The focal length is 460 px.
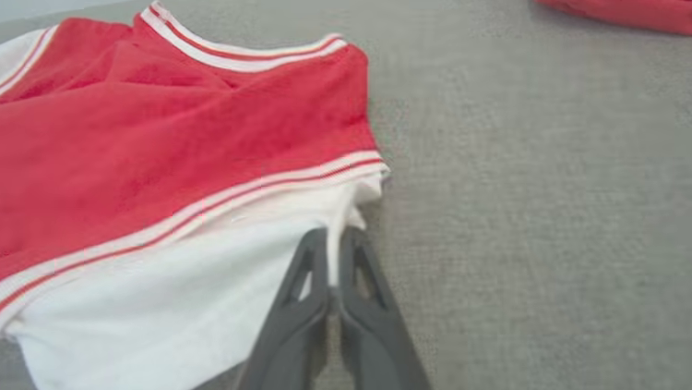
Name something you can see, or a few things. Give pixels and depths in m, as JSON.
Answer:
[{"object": "garment", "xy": [82, 147], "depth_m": 0.187}]

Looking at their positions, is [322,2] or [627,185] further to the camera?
[322,2]

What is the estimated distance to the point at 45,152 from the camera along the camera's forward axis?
18.5 centimetres

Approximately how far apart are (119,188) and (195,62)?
0.334ft

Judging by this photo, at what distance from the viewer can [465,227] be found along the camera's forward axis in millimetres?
177

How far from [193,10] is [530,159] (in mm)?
278

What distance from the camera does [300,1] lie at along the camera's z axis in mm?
335

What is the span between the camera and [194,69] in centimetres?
23.8

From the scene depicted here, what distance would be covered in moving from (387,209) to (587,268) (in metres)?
0.076

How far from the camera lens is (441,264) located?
6.61 inches

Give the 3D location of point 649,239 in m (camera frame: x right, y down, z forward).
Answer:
(0.112, 0.017, 0.165)

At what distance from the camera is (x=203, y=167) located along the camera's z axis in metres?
0.185

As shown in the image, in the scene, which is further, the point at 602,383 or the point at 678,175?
the point at 678,175

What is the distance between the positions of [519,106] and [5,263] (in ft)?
0.738

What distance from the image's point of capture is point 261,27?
0.305 meters

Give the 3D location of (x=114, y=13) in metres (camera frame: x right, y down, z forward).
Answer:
(-0.195, -0.153, 0.376)

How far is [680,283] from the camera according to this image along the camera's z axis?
153mm
